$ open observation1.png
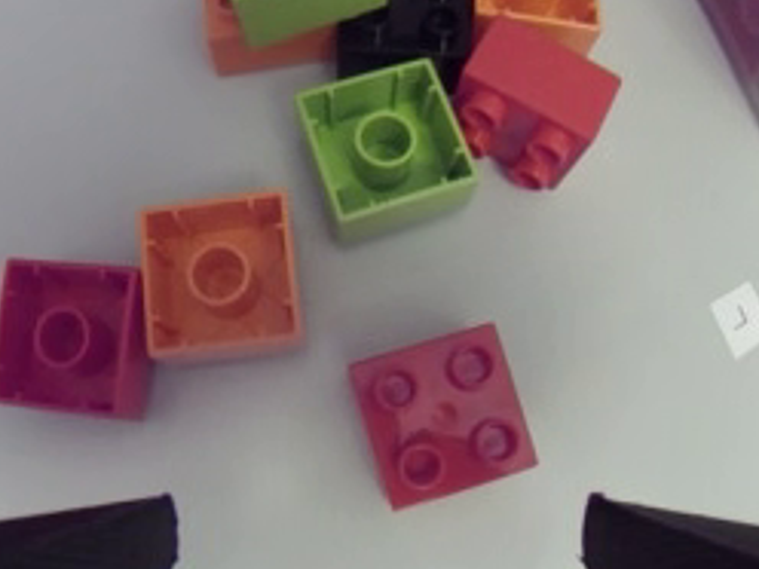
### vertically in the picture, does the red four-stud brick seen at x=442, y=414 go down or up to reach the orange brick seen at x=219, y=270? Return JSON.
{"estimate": "up"}

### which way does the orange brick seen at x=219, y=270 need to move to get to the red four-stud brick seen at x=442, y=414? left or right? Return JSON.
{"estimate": "right"}

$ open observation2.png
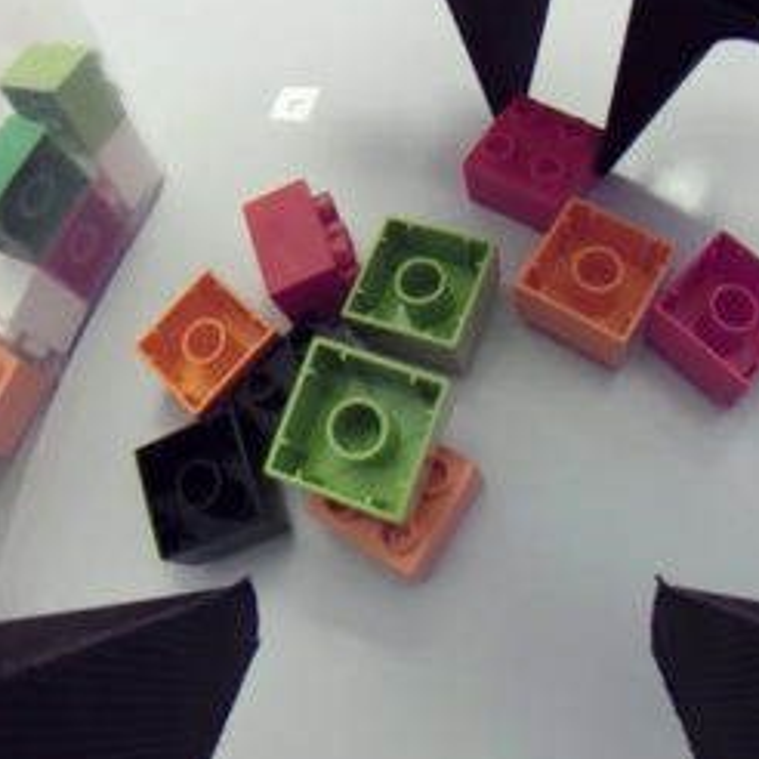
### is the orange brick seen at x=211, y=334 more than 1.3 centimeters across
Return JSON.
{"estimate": true}

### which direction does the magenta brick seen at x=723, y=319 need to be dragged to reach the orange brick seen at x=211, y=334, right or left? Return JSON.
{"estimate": "left"}

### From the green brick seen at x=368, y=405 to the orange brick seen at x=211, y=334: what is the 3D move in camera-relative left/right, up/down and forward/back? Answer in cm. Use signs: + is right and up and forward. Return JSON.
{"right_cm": -5, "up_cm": 2, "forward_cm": 4}

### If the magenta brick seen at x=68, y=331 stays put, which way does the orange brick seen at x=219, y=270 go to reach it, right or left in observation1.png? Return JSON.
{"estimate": "left"}

